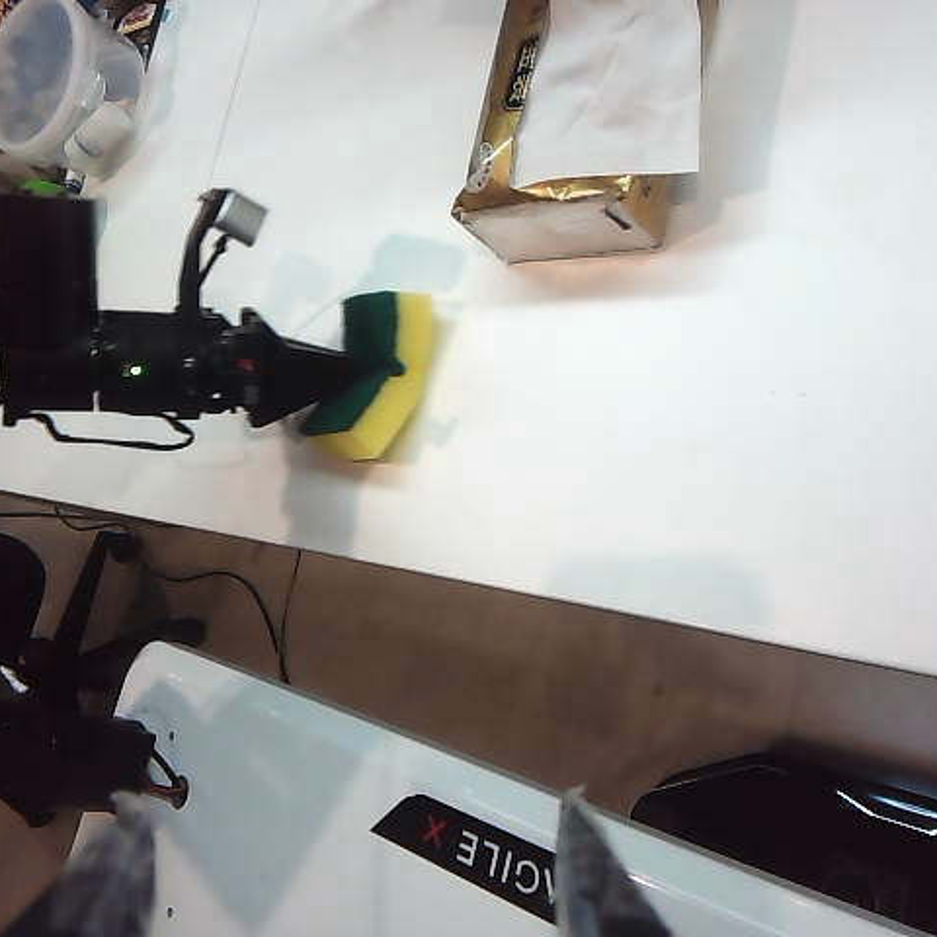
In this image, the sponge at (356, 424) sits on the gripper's left.
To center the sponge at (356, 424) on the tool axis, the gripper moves 2.0 inches left and 6.7 inches down.
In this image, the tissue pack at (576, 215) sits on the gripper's right.
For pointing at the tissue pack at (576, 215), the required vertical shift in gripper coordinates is down.
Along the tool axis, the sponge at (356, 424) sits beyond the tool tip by 15.4 inches.
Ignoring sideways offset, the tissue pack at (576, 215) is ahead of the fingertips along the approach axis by 14.1 inches.
